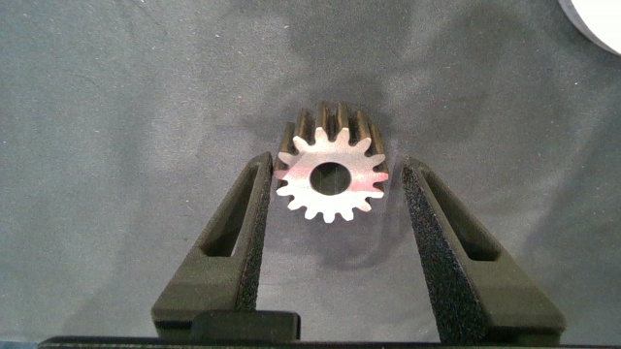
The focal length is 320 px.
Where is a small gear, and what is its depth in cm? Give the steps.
Position in the image: (326, 187)
Opposite edges: (280, 148), (386, 179)
Span in the image = sqrt((386 - 280)^2 + (179 - 148)^2) = 110 px
Actual span ≈ 4.0 cm
Depth = focal length * actual span / span in the image = 320 * 4.0 / 110 = 11.6 cm
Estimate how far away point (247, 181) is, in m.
0.108
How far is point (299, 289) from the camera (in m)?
0.190
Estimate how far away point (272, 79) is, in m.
0.120
